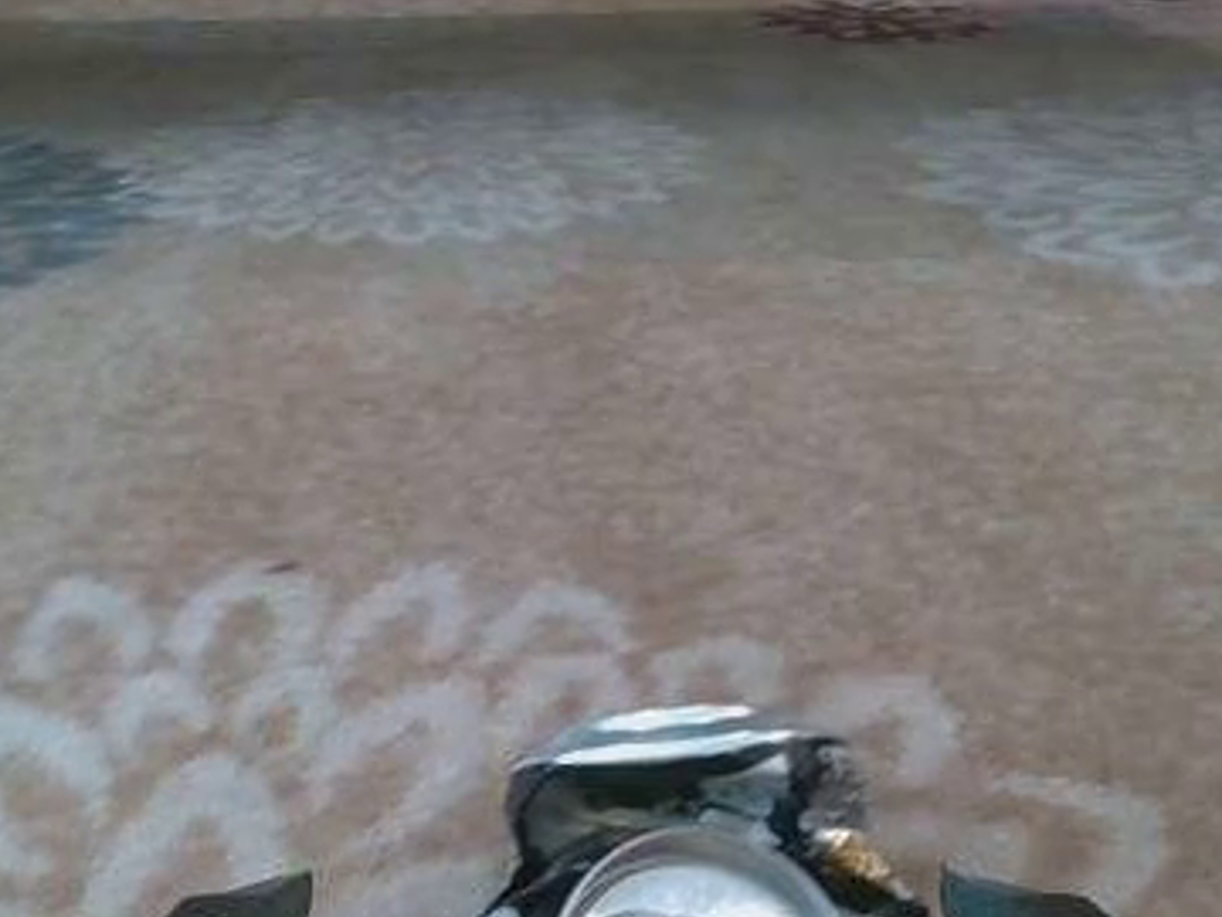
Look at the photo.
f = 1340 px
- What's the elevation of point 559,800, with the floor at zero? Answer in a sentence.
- Measured up from the floor, point 559,800 is at 1.6 inches.
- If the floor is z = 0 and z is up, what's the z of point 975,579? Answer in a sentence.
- Point 975,579 is 0.0 inches above the floor.
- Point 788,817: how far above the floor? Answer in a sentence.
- Point 788,817 is 1.5 inches above the floor.
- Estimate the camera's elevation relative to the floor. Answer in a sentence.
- The lens's height over the floor is 7.8 inches.
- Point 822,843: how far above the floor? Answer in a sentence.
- Point 822,843 is 1.3 inches above the floor.
